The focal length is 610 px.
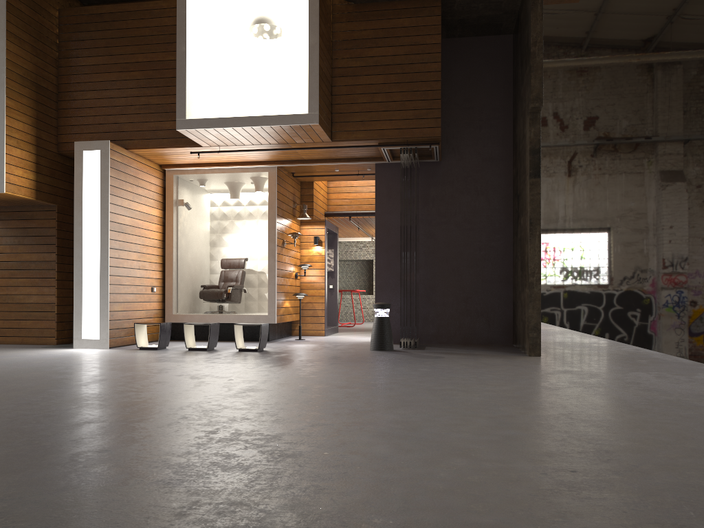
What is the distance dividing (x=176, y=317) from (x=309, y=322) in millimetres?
2632

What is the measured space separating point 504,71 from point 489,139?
113 centimetres

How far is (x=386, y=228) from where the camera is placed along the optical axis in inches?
404

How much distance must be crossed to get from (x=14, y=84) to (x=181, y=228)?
3402 mm

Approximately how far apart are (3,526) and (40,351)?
7.27 m

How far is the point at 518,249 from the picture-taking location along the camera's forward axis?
9202 mm

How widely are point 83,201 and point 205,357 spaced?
331cm

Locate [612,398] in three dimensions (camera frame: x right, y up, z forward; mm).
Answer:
(1977, -788, 4615)

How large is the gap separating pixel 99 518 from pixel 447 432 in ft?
6.36

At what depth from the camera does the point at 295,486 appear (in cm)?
244

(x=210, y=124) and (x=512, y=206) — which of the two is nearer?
(x=210, y=124)

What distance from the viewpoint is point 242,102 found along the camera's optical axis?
1001 cm

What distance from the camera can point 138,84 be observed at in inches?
372

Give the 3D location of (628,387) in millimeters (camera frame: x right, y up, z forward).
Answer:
(2360, -793, 5192)

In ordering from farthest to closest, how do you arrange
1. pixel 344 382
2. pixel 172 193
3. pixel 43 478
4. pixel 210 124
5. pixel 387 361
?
1. pixel 172 193
2. pixel 210 124
3. pixel 387 361
4. pixel 344 382
5. pixel 43 478

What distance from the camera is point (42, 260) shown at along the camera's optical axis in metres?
9.69

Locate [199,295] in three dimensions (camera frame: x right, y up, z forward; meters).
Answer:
(-2.97, -0.03, 11.81)

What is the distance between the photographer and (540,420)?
377cm

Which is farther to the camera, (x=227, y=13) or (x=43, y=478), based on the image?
(x=227, y=13)

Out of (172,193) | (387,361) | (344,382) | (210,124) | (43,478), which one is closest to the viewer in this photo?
(43,478)

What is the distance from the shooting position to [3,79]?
8529 millimetres

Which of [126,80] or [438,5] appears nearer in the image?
[438,5]

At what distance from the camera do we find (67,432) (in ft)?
11.2
